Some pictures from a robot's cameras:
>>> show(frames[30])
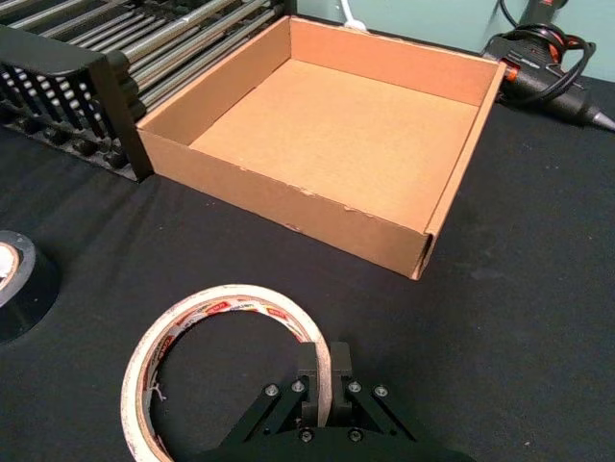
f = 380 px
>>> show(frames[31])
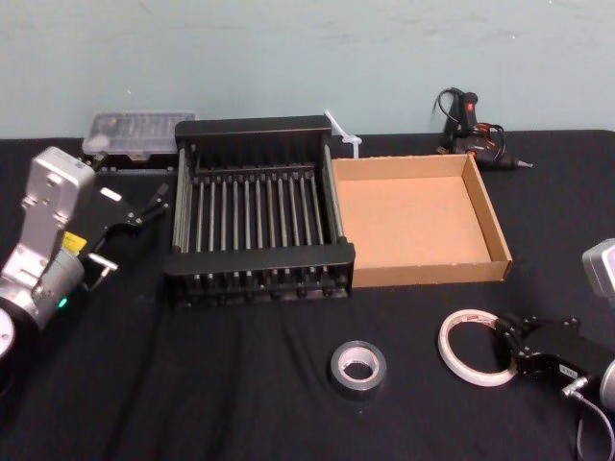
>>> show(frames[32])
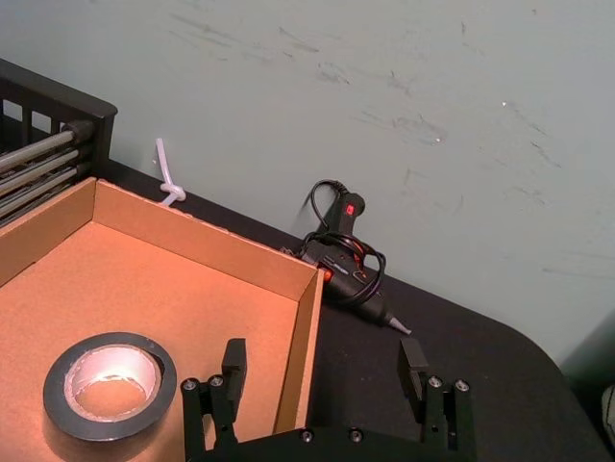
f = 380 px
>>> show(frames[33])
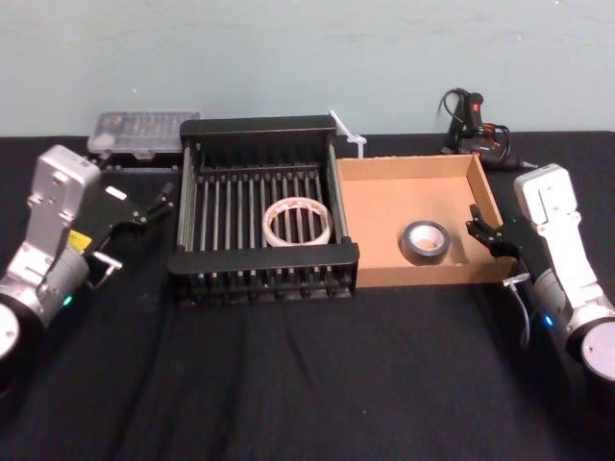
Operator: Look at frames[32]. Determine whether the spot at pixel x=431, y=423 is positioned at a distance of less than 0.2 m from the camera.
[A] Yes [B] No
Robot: [A] Yes
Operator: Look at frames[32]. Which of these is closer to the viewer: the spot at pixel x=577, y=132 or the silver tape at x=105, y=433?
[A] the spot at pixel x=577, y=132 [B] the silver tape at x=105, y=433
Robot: [B] the silver tape at x=105, y=433
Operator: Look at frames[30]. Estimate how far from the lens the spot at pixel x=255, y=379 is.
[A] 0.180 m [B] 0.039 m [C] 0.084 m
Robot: [A] 0.180 m
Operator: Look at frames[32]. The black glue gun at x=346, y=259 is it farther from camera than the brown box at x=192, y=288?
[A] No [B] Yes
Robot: [B] Yes
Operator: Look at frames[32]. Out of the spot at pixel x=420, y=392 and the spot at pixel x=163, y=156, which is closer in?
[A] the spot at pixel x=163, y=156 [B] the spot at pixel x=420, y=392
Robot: [B] the spot at pixel x=420, y=392
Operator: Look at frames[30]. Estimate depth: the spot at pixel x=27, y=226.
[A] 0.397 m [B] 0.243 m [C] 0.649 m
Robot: [B] 0.243 m
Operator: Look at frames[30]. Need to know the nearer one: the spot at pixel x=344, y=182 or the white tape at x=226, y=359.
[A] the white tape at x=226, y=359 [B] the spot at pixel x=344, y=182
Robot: [A] the white tape at x=226, y=359
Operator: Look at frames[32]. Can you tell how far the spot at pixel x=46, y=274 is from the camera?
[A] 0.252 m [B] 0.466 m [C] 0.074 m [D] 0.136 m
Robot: [A] 0.252 m
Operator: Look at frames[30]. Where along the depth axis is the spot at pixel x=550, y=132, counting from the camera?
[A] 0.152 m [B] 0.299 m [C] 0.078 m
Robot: [B] 0.299 m
